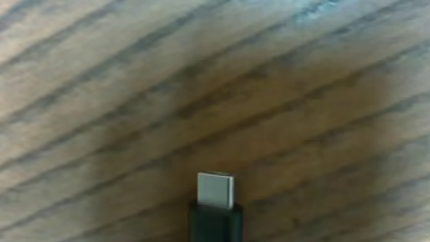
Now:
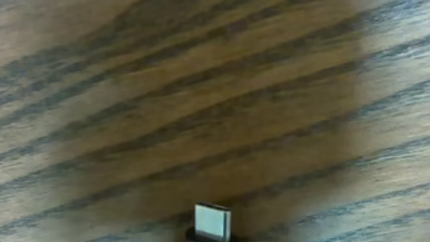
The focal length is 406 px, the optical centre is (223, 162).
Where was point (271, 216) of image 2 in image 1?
[129, 87]
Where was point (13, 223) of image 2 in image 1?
out of view
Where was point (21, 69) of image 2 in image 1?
out of view
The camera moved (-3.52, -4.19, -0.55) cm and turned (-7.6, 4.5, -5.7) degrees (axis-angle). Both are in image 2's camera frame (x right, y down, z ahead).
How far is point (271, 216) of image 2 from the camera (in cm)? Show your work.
Same point in image 1: (129, 87)
Lens distortion: small
Without the rotation = (129, 87) rotated by (7.6, -4.5, 5.7) degrees = (102, 16)
Parallax in y = 16 - 216 = -200 px
Pixels from centre = 16 - 162 = -146 px
Depth = (focal length × move down - pixels from centre × move ahead) / parallax = (406 × (-4.19) - (-146) × (-0.55)) / (-200) = (-1701.14 - 80.3) / (-200) = -1781.44 / (-200) = 8.9 cm
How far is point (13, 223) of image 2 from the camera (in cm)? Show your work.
Same point in image 1: out of view, so can't triangulate
Depth by eye ≈ 9.3 cm
